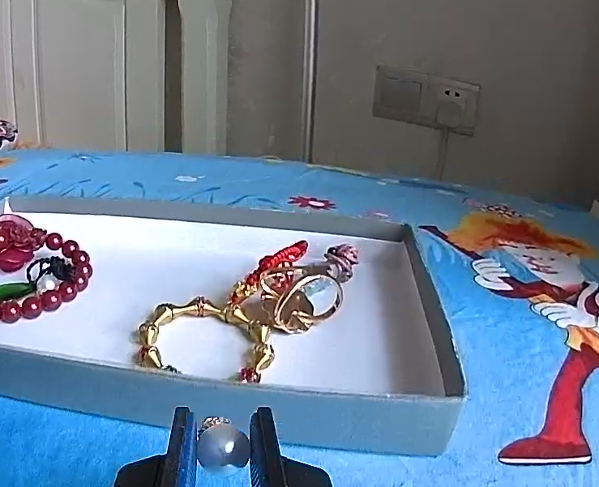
Tell me whether the point at (25, 123) is closer to the camera than the small grey pearl at (224, 446). Answer: No.
Tell me whether the point at (448, 399) is closer to the camera than the point at (499, 108). Answer: Yes.
Tell me whether the point at (122, 169) is closer to the camera than the point at (177, 257). Answer: No.
Tell me whether the point at (378, 280) is closer to the camera than the point at (264, 44). Answer: Yes.
So how far is the point at (264, 44) from the small grey pearl at (224, 446) in centimetres? Reply in plain English. Answer: The actual distance between the point at (264, 44) and the small grey pearl at (224, 446) is close to 85.4 cm.
